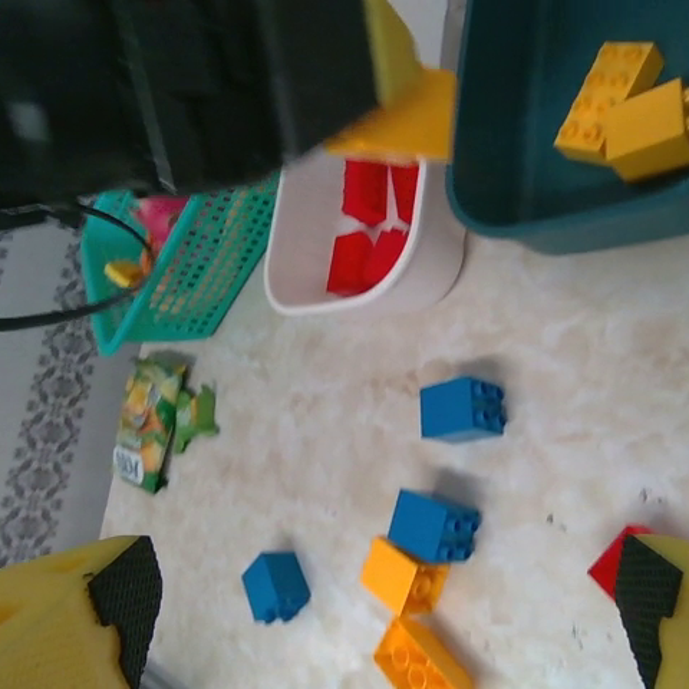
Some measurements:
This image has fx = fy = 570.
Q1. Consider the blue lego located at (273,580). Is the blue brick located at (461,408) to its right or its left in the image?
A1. right

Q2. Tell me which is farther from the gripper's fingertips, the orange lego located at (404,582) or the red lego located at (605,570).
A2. orange lego

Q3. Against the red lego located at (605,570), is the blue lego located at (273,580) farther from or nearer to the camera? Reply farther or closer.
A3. farther

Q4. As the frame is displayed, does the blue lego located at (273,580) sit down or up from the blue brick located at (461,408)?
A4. down

